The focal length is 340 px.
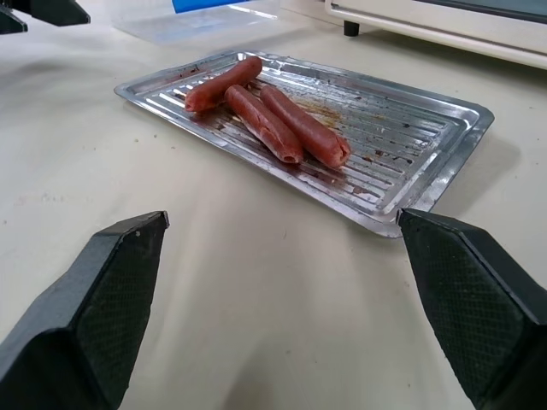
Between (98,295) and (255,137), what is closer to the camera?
(98,295)

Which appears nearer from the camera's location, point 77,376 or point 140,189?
point 77,376

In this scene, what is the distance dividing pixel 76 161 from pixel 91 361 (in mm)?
169

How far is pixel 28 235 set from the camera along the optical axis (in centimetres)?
15.0

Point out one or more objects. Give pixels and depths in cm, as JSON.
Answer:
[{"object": "sausages", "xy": [273, 119], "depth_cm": 19.3}]

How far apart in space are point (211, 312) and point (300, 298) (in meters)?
0.033

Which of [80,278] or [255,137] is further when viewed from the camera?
[255,137]

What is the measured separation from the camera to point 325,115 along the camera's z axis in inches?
9.07

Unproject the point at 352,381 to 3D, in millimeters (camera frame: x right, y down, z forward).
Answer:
(26, 55, 102)

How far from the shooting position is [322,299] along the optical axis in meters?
0.127

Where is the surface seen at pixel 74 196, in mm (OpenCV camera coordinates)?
(-99, -4, 172)

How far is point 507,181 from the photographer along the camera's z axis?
179 millimetres

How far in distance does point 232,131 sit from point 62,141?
0.109 m

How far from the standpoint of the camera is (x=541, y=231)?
15.1cm

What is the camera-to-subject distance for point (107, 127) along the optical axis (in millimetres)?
225

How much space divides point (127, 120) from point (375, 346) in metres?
0.208

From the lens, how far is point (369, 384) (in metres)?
0.102

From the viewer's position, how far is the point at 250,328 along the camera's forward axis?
0.381 feet
